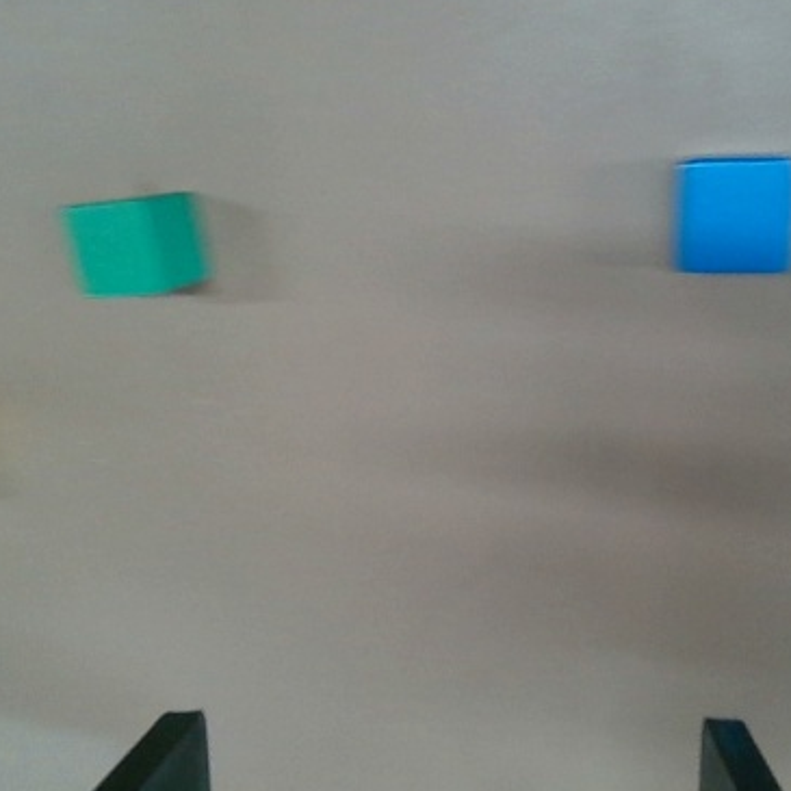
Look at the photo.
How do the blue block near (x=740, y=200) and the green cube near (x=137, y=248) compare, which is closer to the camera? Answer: The blue block.
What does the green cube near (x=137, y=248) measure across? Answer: 6.6 centimeters.
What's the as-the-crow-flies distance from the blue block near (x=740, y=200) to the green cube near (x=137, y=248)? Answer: 30.6 centimeters.
